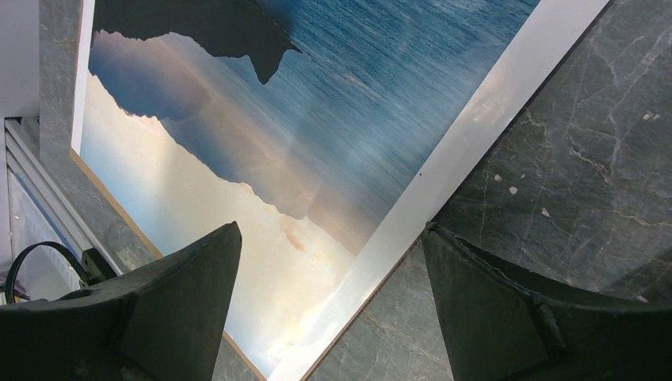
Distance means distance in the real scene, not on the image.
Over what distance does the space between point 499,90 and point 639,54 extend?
39mm

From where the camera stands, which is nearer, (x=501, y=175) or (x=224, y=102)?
(x=501, y=175)

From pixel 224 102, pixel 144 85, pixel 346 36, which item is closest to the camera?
pixel 346 36

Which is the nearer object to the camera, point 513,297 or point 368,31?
point 513,297

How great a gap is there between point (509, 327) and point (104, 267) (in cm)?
39.7

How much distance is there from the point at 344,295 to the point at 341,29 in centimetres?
13.5

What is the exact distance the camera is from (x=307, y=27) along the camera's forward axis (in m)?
0.161

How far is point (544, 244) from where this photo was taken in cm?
12.9

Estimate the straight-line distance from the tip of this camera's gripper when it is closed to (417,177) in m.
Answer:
0.044

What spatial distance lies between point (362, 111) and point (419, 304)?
0.096 meters

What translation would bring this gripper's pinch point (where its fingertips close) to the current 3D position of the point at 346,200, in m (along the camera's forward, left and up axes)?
(0.024, -0.008, 0.012)

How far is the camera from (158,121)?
24.5 cm

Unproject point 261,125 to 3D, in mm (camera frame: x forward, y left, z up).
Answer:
(192, 40, 37)

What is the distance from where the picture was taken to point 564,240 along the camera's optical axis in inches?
4.93

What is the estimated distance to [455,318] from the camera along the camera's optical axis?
11.0 centimetres

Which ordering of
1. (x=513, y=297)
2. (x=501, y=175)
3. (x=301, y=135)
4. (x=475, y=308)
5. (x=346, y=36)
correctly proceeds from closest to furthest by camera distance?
(x=513, y=297)
(x=475, y=308)
(x=501, y=175)
(x=346, y=36)
(x=301, y=135)

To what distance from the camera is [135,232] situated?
12.05 inches

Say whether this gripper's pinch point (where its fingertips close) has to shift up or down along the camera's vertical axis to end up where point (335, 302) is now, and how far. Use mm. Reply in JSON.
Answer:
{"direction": "down", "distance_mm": 46}

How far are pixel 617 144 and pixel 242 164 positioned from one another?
0.581 ft

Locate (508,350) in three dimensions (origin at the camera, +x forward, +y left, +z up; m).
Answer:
(0.077, -0.039, -0.036)

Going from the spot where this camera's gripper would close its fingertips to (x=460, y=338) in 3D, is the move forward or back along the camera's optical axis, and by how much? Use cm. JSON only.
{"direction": "back", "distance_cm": 4.4}

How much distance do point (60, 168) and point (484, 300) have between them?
17.14 inches

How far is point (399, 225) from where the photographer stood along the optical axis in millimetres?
161

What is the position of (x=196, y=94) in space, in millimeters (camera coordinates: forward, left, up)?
(215, 87, 62)

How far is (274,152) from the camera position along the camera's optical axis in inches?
7.55

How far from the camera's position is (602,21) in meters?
0.105

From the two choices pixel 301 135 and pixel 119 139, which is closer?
pixel 301 135
